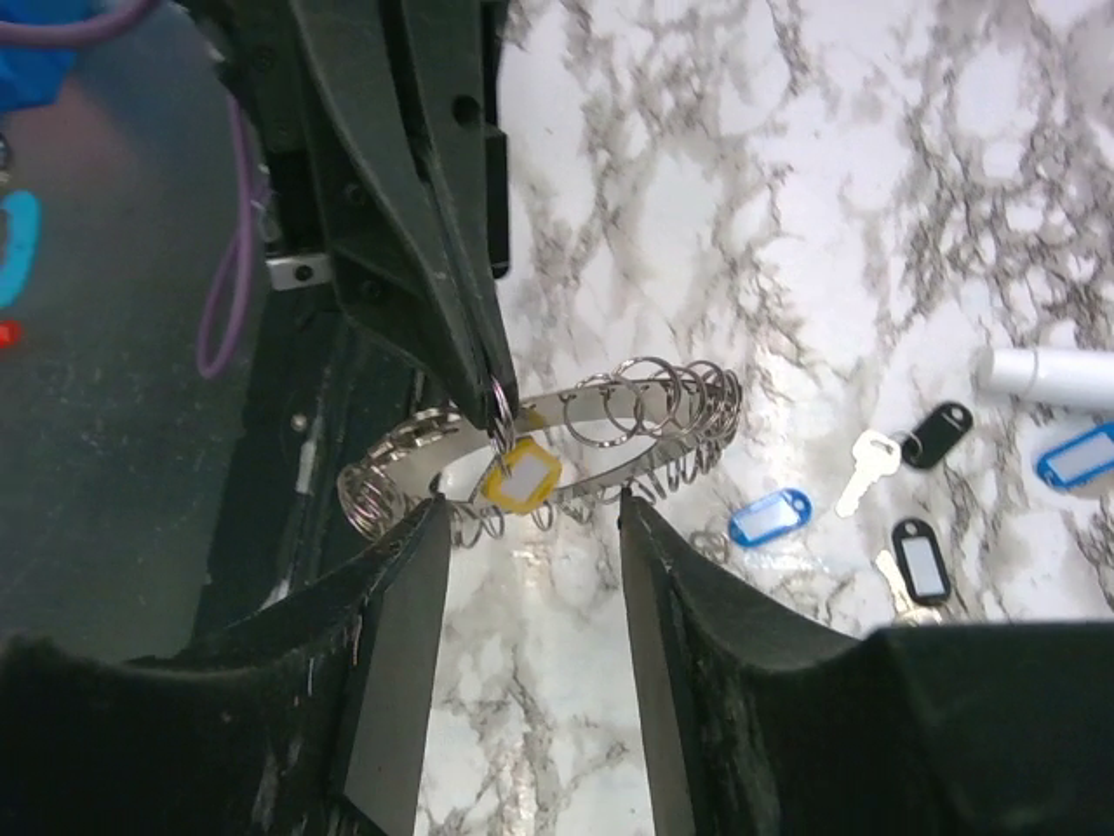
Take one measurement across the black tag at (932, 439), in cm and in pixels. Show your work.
Actual size: about 4.9 cm
Opposite edges: (908, 464), (966, 406)
Size in the image = sqrt((966 - 908)^2 + (464 - 406)^2) = 82 px
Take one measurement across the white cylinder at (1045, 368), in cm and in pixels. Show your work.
Actual size: about 2.8 cm
Opposite edges: (1044, 402), (1047, 349)
Size in the image = sqrt((1047 - 1044)^2 + (402 - 349)^2) = 53 px
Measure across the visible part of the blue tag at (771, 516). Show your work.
Actual size: about 4.9 cm
Opposite edges: (730, 535), (808, 501)
Size in the image = sqrt((808 - 730)^2 + (535 - 501)^2) = 85 px
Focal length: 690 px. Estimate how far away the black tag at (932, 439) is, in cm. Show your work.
Depth = focal length * actual size / size in the image = 690 * 4.9 / 82 = 41.2 cm
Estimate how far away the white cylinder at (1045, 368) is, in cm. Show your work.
Depth = focal length * actual size / size in the image = 690 * 2.8 / 53 = 36.5 cm
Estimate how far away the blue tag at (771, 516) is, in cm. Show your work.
Depth = focal length * actual size / size in the image = 690 * 4.9 / 85 = 39.8 cm
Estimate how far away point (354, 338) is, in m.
0.49
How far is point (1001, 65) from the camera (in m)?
0.46
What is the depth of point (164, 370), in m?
0.51
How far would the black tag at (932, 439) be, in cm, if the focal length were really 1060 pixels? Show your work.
Depth = focal length * actual size / size in the image = 1060 * 4.9 / 82 = 63.3 cm
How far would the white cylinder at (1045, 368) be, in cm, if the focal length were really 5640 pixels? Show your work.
Depth = focal length * actual size / size in the image = 5640 * 2.8 / 53 = 298.0 cm
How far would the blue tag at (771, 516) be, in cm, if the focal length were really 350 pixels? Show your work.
Depth = focal length * actual size / size in the image = 350 * 4.9 / 85 = 20.2 cm
